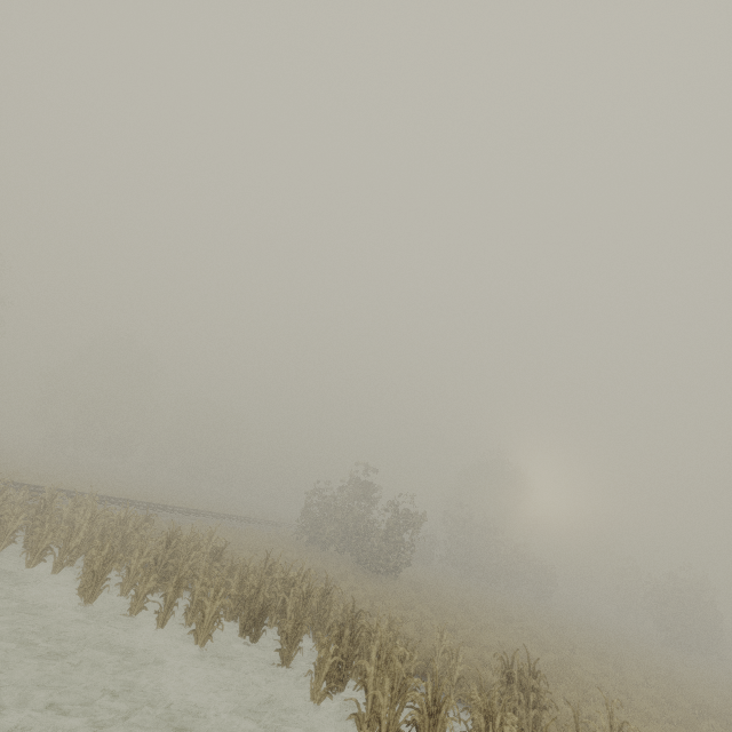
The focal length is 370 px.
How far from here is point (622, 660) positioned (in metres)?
19.0

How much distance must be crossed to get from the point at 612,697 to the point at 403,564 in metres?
13.7

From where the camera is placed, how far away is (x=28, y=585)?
32.2 feet

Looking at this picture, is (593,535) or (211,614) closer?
(211,614)

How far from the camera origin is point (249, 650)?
966 centimetres

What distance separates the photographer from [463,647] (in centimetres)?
1253

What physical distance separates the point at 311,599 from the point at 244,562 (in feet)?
12.4

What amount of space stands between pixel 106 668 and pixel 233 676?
102 inches

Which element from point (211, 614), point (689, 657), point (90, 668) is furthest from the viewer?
point (689, 657)

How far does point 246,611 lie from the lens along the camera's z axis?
10.1 m

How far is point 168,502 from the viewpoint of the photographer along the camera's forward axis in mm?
30906

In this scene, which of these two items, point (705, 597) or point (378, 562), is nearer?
point (378, 562)

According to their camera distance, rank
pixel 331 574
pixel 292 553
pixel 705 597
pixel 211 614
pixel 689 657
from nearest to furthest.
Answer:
1. pixel 211 614
2. pixel 331 574
3. pixel 292 553
4. pixel 689 657
5. pixel 705 597

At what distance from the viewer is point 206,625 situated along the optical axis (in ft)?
29.2

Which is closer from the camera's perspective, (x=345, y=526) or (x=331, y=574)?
(x=331, y=574)

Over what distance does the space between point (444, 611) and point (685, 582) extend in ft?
110

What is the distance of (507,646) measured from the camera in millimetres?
14875

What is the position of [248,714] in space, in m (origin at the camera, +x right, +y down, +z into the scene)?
(-2.32, 6.89, 7.24)
